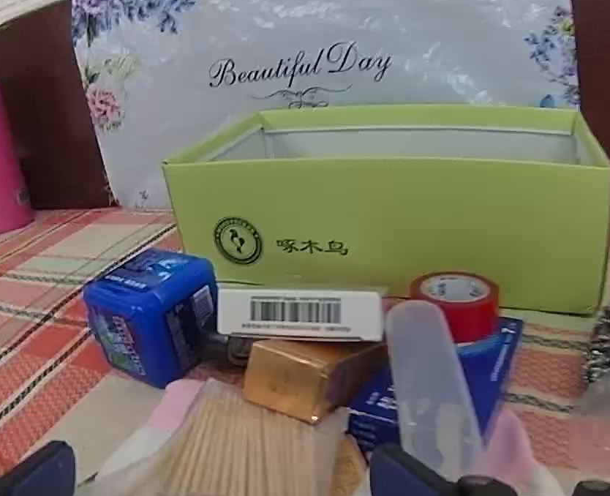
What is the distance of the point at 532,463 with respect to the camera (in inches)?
7.15

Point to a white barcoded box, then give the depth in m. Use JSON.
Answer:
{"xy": [298, 314], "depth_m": 0.213}

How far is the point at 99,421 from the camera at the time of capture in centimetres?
25.3

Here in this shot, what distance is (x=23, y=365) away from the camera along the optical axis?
1.005 ft

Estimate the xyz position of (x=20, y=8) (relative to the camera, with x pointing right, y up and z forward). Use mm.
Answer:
(-335, 311, 563)

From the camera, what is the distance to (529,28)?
0.382 metres

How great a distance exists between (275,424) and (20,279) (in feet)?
1.112

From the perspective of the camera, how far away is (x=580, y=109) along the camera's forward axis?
1.284 feet

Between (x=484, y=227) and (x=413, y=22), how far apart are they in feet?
0.693

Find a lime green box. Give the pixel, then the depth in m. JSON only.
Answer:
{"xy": [393, 224], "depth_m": 0.311}

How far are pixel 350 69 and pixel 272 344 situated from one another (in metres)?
0.314

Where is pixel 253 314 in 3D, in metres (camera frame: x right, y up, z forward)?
(-0.021, -0.027, 0.217)

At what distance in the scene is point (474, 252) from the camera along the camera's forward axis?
0.301m

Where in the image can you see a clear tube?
(426,392)

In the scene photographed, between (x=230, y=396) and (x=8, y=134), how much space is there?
0.536 meters

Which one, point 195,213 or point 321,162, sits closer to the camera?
point 321,162

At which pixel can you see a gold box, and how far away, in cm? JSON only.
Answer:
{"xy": [291, 380], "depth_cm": 19.5}

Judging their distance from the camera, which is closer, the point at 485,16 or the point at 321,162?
the point at 321,162

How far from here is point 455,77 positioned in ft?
1.377

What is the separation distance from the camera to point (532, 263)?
29.0 cm

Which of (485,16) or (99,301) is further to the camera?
(485,16)
